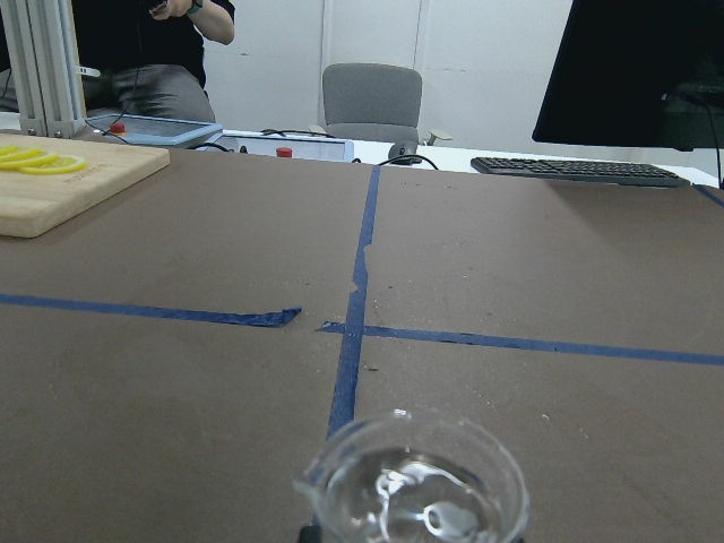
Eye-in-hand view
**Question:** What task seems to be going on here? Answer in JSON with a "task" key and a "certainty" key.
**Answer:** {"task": "possibly preparing a drink or food, with a clear container close to the camera and yellow slices on a wooden board", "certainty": "low"}

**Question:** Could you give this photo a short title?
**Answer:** Taped tabletop workspace with a clear cup

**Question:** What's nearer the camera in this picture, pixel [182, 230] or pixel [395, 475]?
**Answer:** pixel [395, 475]

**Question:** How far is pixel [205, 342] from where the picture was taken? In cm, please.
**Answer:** 27.8

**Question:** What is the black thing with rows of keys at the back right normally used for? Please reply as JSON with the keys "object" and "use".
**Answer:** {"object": "keyboard", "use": "typing text and commands into a computer"}

